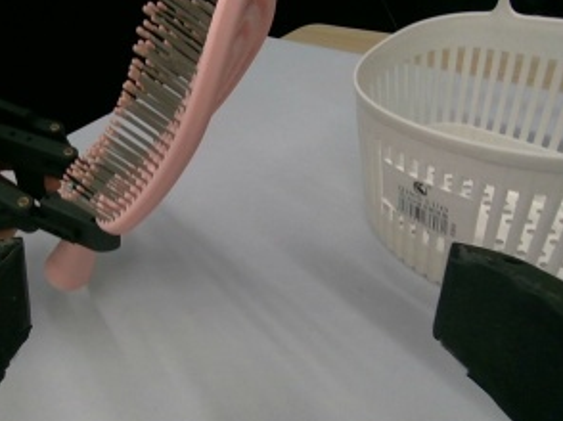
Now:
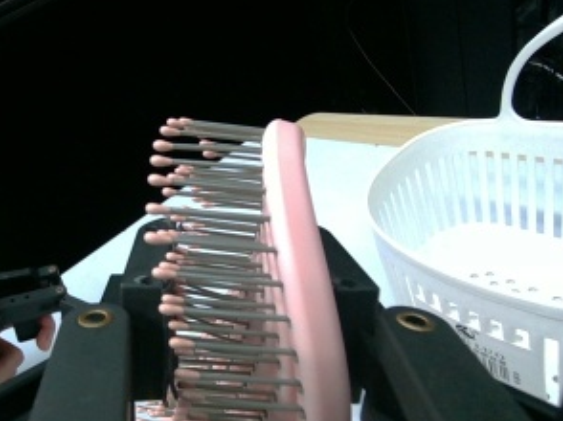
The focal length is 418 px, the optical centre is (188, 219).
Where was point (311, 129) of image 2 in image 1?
[306, 37]
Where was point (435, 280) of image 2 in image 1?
[405, 137]
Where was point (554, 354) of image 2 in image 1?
[489, 200]
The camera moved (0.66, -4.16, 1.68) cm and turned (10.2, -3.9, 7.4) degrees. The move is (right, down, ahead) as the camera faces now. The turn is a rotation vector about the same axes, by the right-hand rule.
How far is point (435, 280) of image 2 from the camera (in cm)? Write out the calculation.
Match in image 1: (405, 137)
Lens distortion: small
Corrected for the turn = (405, 137) rotated by (-10.2, 3.9, -7.4) degrees = (428, 181)
Parallax in y = 181 − 280 = -99 px
Pixels from centre = 181 − 219 = -38 px
Depth = (focal length × move down − pixels from centre × move ahead) / parallax = (418 × (-4.16) − (-38) × 1.68) / (-99) = (-1738.88 − (-63.84)) / (-99) = -1675.04 / (-99) = 16.9 cm
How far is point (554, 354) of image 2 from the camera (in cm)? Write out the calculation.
Match in image 1: (489, 200)
Lens distortion: small
Corrected for the turn = (489, 200) rotated by (-10.2, 3.9, -7.4) degrees = (534, 233)
Parallax in y = 233 − 354 = -121 px
Pixels from centre = 233 − 219 = 14 px
Depth = (focal length × move down − pixels from centre × move ahead) / parallax = (418 × (-4.16) − 14 × 1.68) / (-121) = (-1738.88 − 23.52) / (-121) = -1762.4 / (-121) = 14.6 cm
